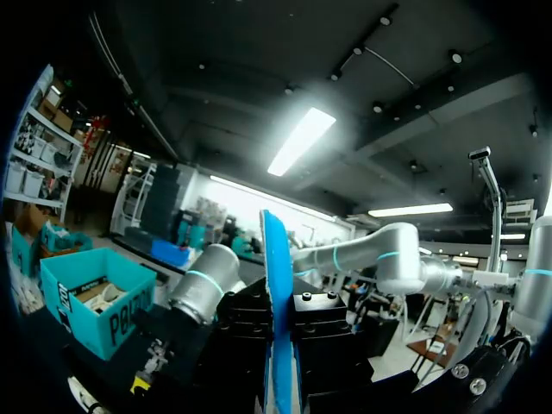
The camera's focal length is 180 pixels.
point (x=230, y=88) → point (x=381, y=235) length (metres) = 2.57
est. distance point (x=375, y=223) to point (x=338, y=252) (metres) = 4.70
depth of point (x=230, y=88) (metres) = 2.02
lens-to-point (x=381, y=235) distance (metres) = 0.41
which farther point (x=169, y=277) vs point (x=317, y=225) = point (x=317, y=225)
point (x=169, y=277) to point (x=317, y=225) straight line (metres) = 3.99
